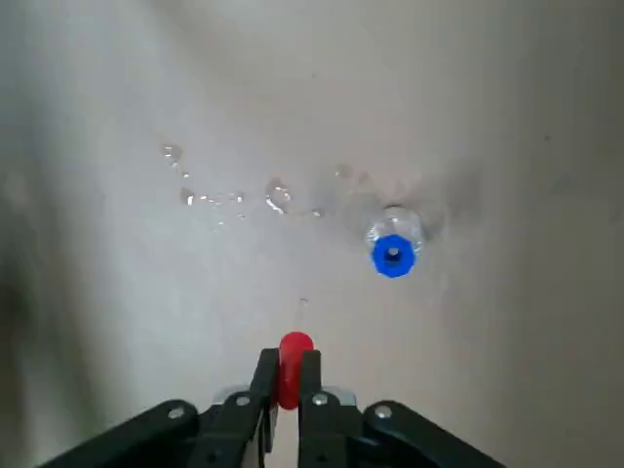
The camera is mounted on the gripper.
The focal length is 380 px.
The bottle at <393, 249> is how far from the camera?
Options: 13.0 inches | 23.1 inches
13.0 inches
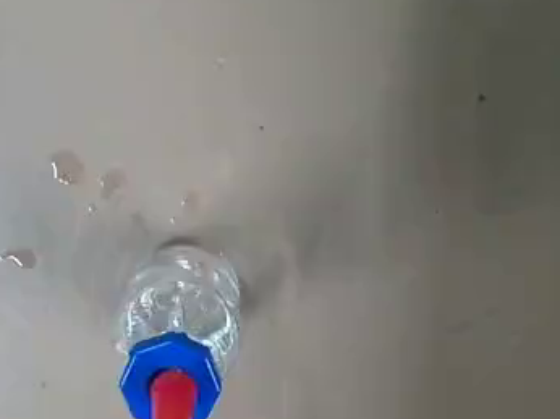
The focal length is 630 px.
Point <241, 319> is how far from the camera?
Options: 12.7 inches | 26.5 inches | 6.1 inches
12.7 inches
